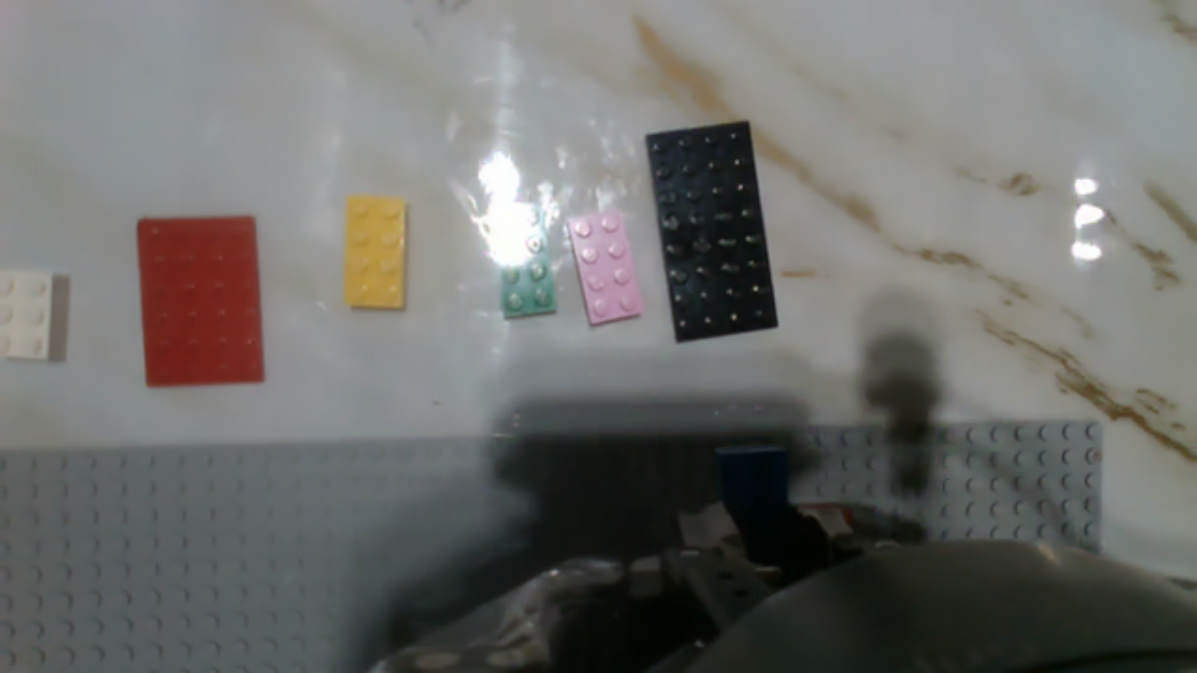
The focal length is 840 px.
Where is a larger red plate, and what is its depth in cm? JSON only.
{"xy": [201, 300], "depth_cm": 24.3}
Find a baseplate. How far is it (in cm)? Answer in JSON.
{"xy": [186, 543], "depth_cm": 24.4}
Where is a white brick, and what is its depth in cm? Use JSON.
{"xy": [28, 315], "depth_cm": 23.4}
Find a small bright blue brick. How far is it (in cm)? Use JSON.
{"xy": [750, 481], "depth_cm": 19.6}
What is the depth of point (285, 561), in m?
0.25
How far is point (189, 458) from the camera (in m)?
0.24
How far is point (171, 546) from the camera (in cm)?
24.3
